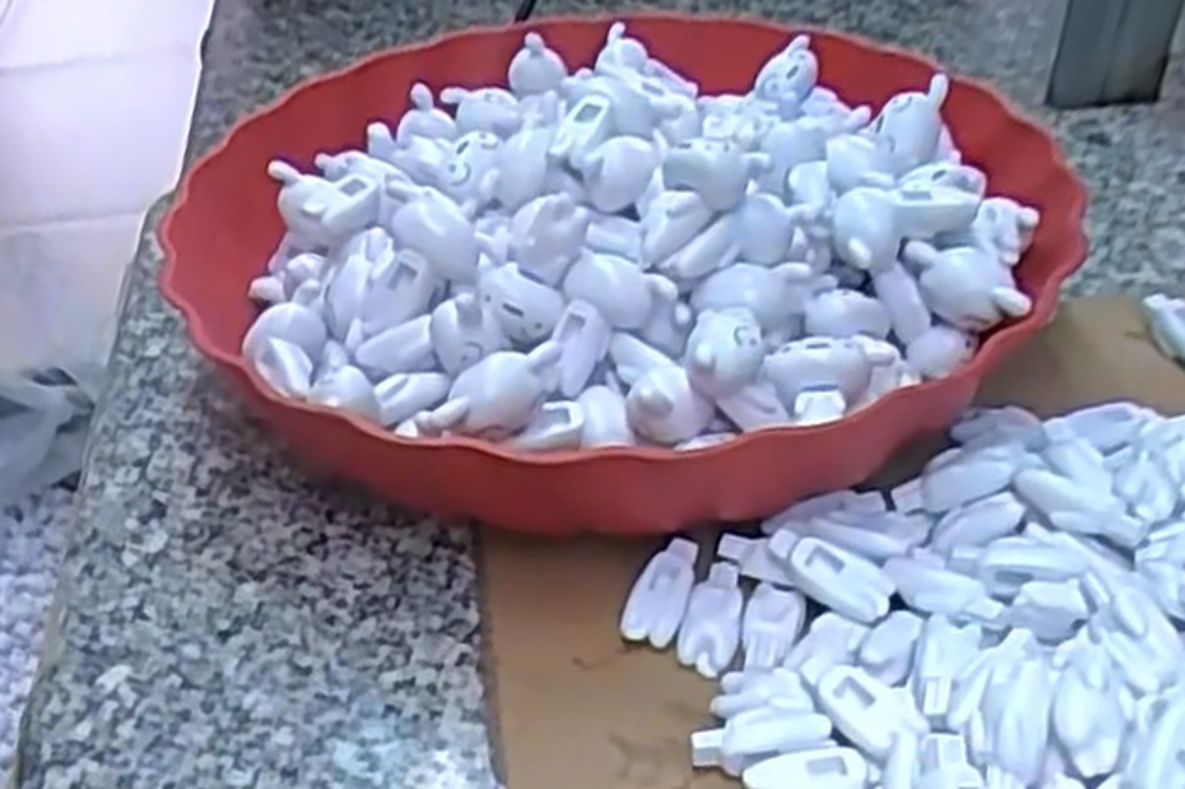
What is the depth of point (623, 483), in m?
0.344
